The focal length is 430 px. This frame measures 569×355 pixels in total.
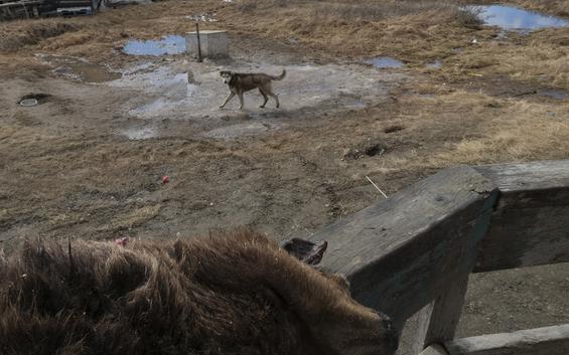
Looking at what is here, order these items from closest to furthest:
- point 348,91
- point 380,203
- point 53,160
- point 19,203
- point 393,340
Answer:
point 393,340 < point 380,203 < point 19,203 < point 53,160 < point 348,91

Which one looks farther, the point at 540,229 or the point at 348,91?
the point at 348,91

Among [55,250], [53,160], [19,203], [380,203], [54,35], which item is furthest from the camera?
[54,35]

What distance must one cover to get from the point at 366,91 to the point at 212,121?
169 inches

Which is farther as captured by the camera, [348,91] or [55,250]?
[348,91]

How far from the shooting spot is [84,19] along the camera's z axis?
18.2 m

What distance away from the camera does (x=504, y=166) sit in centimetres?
168

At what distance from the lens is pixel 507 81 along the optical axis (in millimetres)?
12138

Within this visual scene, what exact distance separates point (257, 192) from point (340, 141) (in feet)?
8.05

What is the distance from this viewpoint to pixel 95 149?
7254 mm

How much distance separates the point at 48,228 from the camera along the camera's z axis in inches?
199

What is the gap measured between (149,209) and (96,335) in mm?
5292

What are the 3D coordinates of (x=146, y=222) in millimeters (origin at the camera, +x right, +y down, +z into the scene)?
(-1816, 589, 5407)

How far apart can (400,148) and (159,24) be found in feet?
49.1

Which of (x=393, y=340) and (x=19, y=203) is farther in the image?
(x=19, y=203)

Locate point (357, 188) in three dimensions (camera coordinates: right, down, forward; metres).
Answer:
(1.02, 0.15, 6.42)

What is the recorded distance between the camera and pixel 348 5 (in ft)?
75.2

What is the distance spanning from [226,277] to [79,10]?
22.0 meters

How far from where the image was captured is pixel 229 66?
13176 millimetres

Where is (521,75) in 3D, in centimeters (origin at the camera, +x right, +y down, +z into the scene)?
(647, -286, 1259)

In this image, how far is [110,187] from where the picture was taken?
6.12 m

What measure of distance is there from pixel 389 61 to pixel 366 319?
46.4 ft

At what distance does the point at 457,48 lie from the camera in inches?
619
